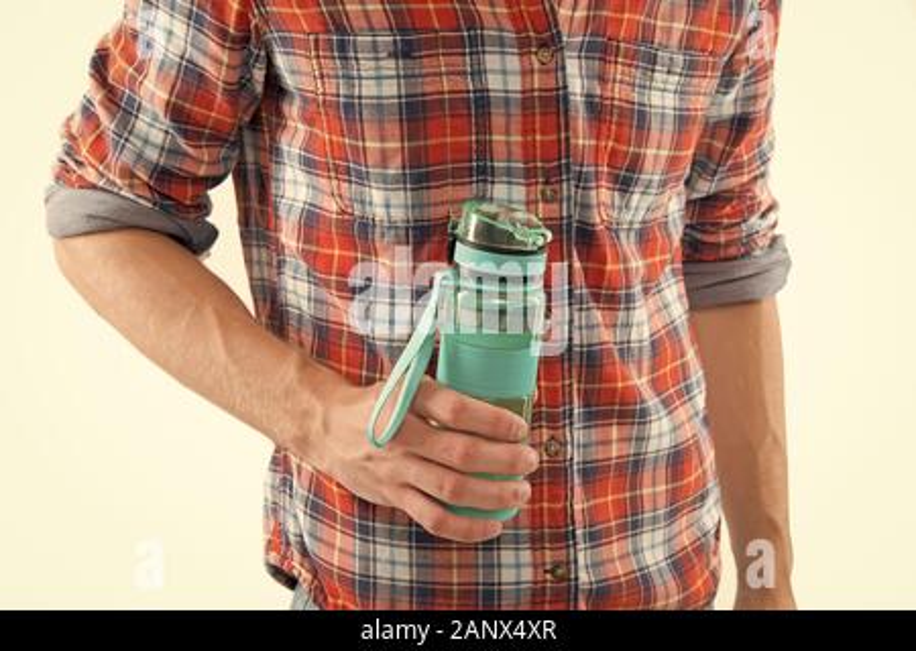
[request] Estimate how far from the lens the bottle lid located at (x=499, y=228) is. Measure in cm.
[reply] 114.6
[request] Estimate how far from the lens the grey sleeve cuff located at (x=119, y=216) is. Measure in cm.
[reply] 129.2
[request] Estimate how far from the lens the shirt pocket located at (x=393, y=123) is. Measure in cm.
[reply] 127.6
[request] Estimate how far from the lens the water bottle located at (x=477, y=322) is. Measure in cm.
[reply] 116.8
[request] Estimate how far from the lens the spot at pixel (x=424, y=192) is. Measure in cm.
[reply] 128.4
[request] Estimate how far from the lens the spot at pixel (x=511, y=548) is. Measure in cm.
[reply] 132.8
